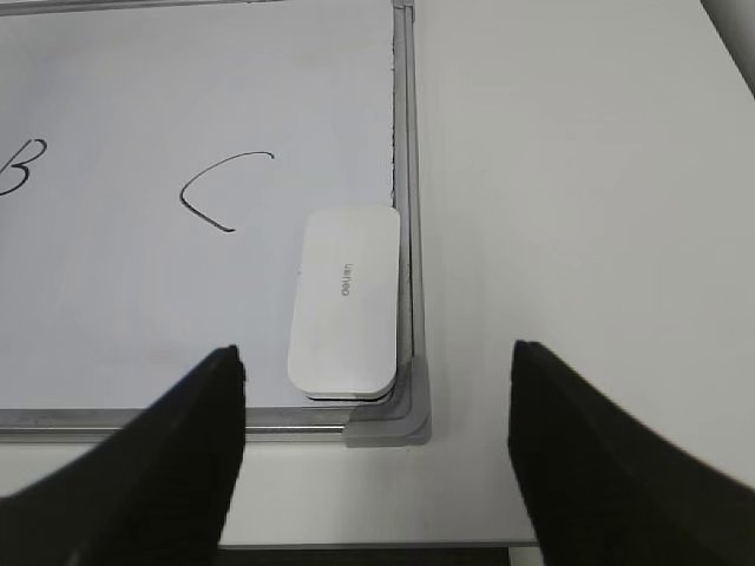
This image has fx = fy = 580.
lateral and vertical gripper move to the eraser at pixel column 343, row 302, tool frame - 1.5 centimeters left / 9.3 centimeters down
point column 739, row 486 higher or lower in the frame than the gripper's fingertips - lower
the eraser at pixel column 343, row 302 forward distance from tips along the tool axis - 20.7 centimeters
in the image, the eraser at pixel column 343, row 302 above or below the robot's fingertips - above
